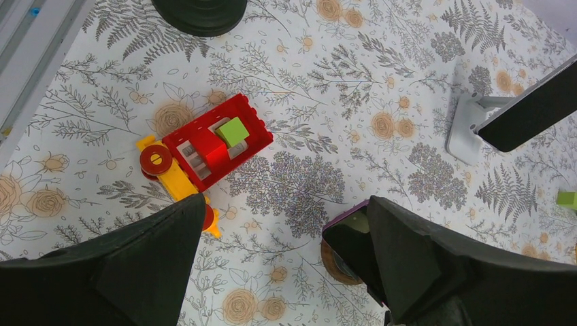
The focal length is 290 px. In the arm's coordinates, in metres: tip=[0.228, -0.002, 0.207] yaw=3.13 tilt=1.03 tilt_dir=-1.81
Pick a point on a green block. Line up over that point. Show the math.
Green block: at (231, 132)
Going straight down, the gripper lands at: (226, 201)
Offset right in the picture ≈ -0.002 m
Offset up in the picture ≈ 0.074 m
Picture right, in the arm's axes = (cos(yaw), sin(yaw)) = (cos(3.13), sin(3.13)) = (-1.000, 0.012)
Picture up, in the arm's axes = (-sin(yaw), cos(yaw)) = (-0.012, -1.000)
Move = offset right * picture right + offset up * picture up = -0.002 * (-1.000, 0.012) + 0.074 * (-0.012, -1.000) = (0.001, -0.074) m
New position = tip + move = (0.228, -0.002) + (0.001, -0.074) = (0.229, -0.076) m
Distance to move = sqrt(0.001^2 + (-0.074)^2) = 0.074 m
Already lined up (within 0.02 m)? 0.074 >= 0.02, so no
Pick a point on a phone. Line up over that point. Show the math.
Phone: at (347, 230)
Going straight down, the gripper lands at: (226, 201)
Offset right in the picture ≈ 0.108 m
Offset up in the picture ≈ -0.029 m
Picture right, in the arm's axes = (cos(yaw), sin(yaw)) = (cos(3.13), sin(3.13)) = (-1.000, 0.012)
Picture up, in the arm's axes = (-sin(yaw), cos(yaw)) = (-0.012, -1.000)
Move = offset right * picture right + offset up * picture up = 0.108 * (-1.000, 0.012) + (-0.029) * (-0.012, -1.000) = (-0.108, 0.030) m
New position = tip + move = (0.228, -0.002) + (-0.108, 0.030) = (0.120, 0.028) m
Distance to move = sqrt((-0.108)^2 + 0.030^2) = 0.112 m
Already lined up (within 0.02 m)? 0.112 >= 0.02, so no
